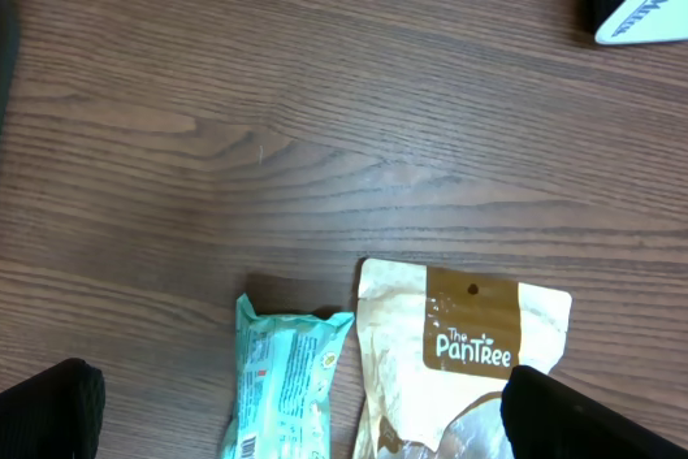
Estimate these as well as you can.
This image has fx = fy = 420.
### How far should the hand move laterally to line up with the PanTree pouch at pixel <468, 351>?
right by 11.0 cm

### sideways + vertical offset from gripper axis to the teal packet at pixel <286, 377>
left by 0.8 cm, then down by 13.0 cm

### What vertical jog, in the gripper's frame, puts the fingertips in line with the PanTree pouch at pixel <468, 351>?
down by 11.5 cm

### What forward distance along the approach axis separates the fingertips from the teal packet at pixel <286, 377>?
13.3 cm

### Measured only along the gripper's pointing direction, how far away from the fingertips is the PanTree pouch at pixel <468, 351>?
14.1 cm

